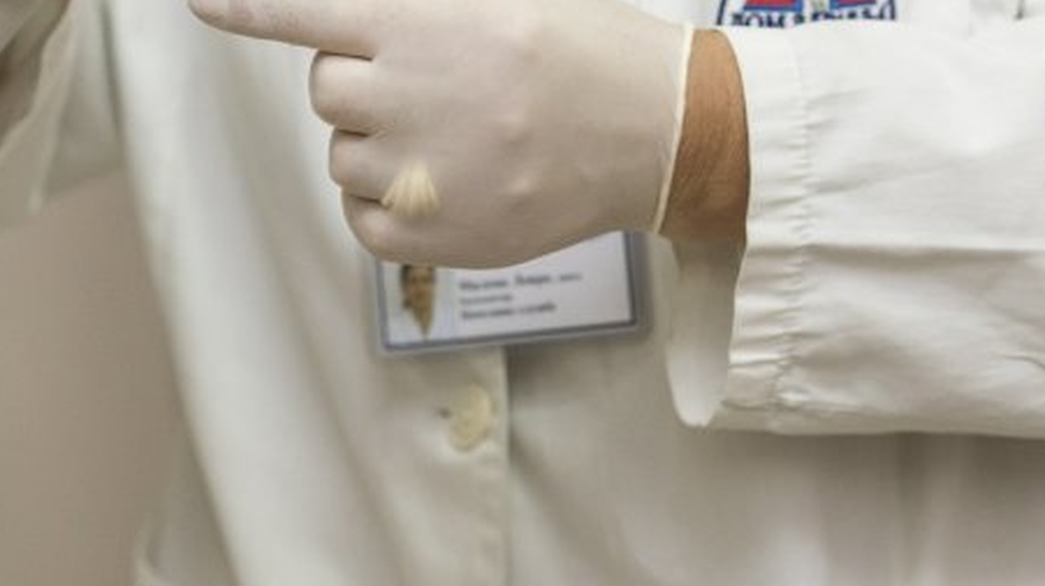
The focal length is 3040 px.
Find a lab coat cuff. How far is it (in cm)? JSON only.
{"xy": [751, 276], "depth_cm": 97.1}
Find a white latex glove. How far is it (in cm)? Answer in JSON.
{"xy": [473, 103], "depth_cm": 95.4}
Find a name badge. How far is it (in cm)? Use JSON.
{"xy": [510, 299], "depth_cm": 106.6}
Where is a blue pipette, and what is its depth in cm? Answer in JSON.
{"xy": [3, 17], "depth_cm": 105.0}
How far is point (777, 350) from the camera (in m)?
0.979
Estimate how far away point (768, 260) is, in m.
0.968
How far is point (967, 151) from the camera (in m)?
0.960
